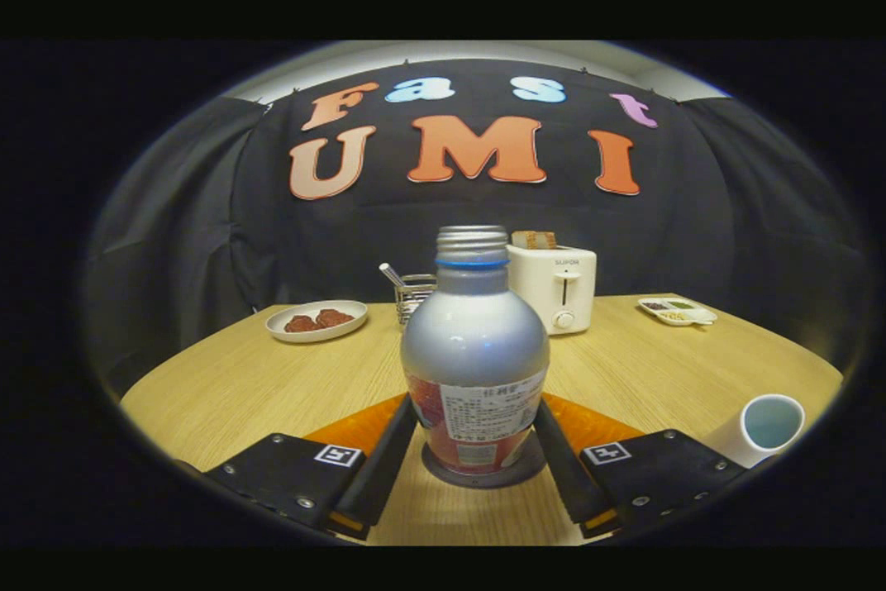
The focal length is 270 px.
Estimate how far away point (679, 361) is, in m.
0.272
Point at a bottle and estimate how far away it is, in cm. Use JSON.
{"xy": [475, 348], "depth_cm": 9.1}
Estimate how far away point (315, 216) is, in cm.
64.1
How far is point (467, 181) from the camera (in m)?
0.596
